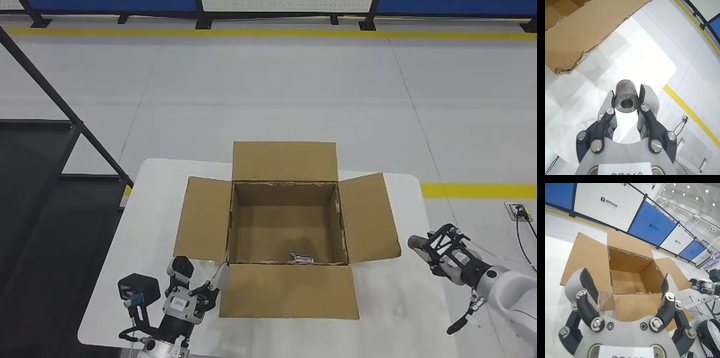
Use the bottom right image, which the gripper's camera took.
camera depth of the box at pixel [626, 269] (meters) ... 0.52
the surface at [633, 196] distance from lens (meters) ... 1.80
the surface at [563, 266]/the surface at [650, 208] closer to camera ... surface at [563, 266]
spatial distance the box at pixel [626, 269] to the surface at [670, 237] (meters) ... 3.10
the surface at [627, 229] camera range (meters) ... 2.40
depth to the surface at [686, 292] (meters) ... 2.13
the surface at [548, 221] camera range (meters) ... 1.22
